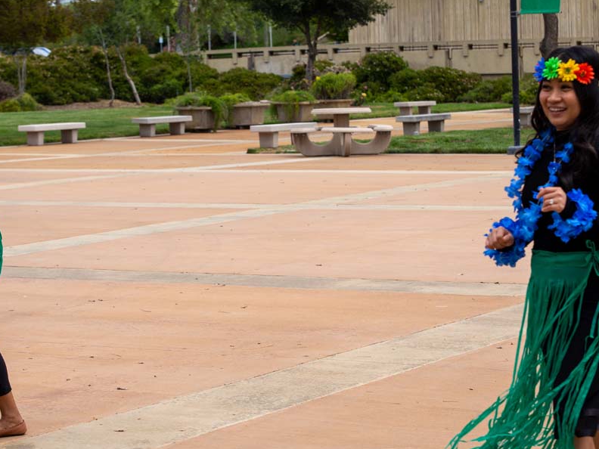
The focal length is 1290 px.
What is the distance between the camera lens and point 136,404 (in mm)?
6707

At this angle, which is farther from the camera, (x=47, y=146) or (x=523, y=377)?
(x=47, y=146)

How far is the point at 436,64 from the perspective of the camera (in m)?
53.9

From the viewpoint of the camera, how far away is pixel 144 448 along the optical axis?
5.87 metres

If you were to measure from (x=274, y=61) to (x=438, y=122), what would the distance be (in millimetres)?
28542

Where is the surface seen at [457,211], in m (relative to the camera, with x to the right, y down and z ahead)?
(1.82, -0.15, 14.81)

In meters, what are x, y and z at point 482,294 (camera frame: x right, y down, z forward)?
(1.36, 0.52, 9.61)

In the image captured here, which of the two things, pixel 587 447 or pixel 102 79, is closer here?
pixel 587 447

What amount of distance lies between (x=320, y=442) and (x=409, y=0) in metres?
50.7

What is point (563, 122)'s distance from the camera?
450cm

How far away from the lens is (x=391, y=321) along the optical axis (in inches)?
343

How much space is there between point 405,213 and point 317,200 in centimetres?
196

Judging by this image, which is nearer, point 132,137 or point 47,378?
point 47,378

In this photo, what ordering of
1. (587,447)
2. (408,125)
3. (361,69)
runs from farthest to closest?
(361,69) → (408,125) → (587,447)

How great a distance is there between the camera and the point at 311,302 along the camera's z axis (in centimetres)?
949

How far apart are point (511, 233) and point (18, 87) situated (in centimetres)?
5555

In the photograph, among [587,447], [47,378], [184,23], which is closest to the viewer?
[587,447]

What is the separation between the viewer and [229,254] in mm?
12047

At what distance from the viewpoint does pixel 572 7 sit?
51.9 m

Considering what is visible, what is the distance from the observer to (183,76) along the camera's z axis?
58490 mm

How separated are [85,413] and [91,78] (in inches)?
2124

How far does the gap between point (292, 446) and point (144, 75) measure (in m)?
54.8

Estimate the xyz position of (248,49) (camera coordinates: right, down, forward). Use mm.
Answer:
(-2376, -8144, 60071)
